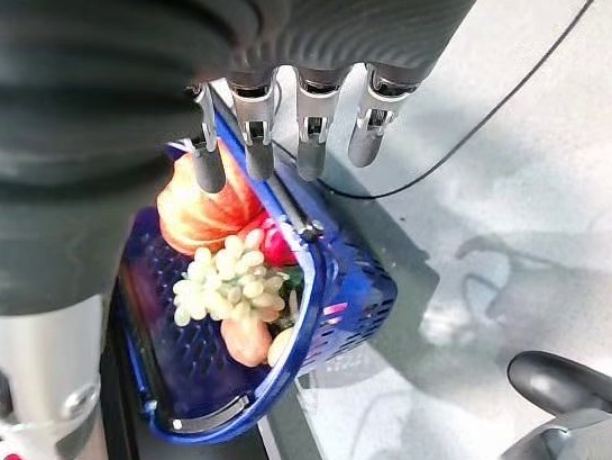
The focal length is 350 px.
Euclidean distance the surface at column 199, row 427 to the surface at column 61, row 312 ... 354 millimeters
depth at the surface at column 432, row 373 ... 573 millimeters
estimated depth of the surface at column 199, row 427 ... 352 millimeters
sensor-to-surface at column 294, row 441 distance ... 684 millimeters
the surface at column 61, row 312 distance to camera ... 61 millimeters
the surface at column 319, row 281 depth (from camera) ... 299 millimeters
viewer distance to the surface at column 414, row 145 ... 647 millimeters
